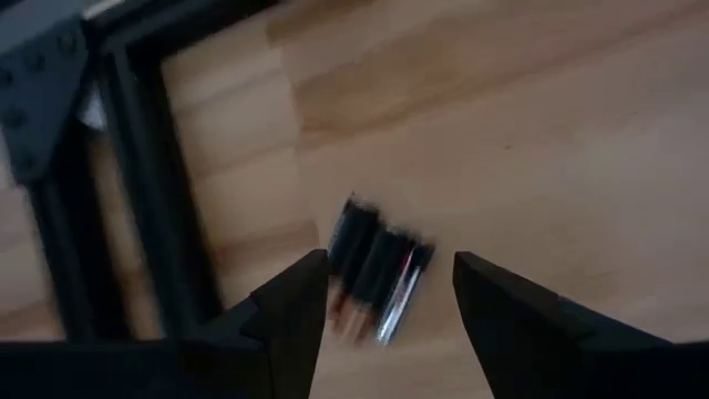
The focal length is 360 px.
the spot at (185,37) z distance from camera: 16.1 cm
Distance (the spot at (185,37), the spot at (212,256)): 10.1 cm
the spot at (481,295) depth from viewpoint: 8.8 cm
camera depth of the spot at (618,186): 12.7 cm
